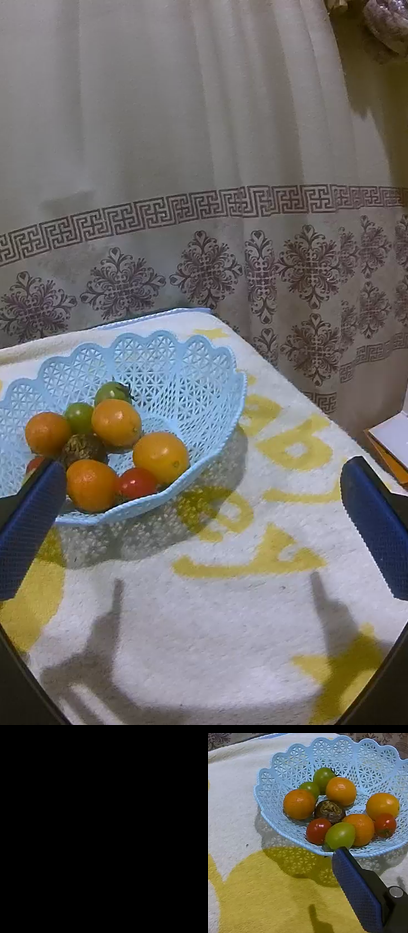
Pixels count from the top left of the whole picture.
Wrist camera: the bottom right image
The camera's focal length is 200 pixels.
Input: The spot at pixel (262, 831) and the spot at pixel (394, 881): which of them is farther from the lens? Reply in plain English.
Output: The spot at pixel (262, 831) is deeper.
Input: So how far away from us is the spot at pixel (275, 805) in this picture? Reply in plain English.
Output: Maybe 24 centimeters.
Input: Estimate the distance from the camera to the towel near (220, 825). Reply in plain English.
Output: 25 centimeters or so.
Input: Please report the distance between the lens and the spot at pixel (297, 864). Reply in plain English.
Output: Somewhere near 22 centimeters.
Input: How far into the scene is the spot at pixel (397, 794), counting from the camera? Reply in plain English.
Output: About 26 centimeters.
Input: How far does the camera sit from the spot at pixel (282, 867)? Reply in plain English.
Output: Maybe 22 centimeters.
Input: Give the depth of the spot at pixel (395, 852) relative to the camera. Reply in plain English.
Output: Approximately 22 centimeters.
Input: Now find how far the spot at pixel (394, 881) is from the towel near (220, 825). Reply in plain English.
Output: 22 centimeters
